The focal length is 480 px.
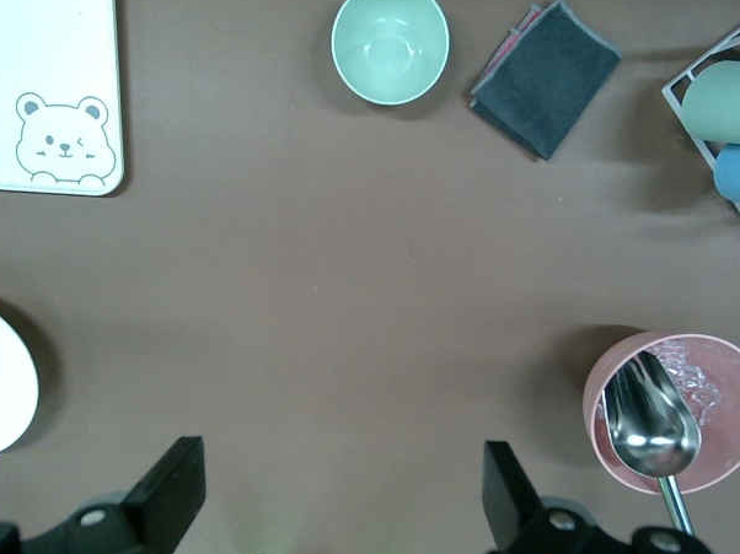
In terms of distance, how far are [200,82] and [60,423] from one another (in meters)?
0.480

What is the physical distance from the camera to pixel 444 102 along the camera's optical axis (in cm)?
54.1

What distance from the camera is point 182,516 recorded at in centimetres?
13.5

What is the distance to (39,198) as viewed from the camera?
57.4cm

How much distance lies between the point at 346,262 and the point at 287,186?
0.375 feet

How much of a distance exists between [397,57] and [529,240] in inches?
10.25

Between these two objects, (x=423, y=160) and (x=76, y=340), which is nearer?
(x=423, y=160)

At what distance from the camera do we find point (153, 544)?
0.384 feet

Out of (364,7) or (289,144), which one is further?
(289,144)

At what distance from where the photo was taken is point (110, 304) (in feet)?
1.968

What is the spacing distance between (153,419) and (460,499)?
0.428 m

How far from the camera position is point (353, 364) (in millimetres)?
610

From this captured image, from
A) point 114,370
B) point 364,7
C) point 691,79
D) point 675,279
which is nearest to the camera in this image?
point 364,7

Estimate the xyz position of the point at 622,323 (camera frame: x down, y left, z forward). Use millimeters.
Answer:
(59, -319, 591)

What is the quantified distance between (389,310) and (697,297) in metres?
0.387

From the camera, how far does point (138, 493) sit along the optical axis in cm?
11.7

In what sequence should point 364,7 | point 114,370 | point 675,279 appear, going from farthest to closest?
point 114,370 > point 675,279 > point 364,7

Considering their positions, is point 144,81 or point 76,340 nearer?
point 144,81

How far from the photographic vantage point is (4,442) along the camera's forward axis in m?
0.606

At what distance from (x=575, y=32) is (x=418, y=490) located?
59.6 centimetres

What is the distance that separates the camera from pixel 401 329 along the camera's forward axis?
59.9cm

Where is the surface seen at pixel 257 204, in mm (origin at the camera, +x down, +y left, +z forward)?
(-86, 134, 570)

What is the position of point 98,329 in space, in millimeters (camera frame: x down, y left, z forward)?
(67, 344, 607)
